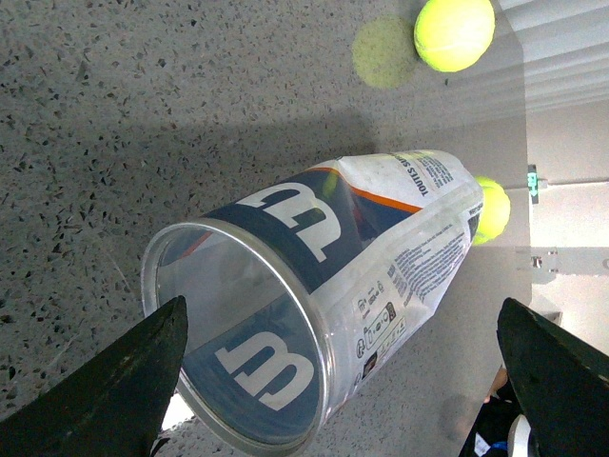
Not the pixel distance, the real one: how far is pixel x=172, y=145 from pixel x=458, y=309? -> 40.7 cm
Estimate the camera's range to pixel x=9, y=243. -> 10.1 cm
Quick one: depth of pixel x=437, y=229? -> 18.2 cm
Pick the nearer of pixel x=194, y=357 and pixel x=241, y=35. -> pixel x=194, y=357
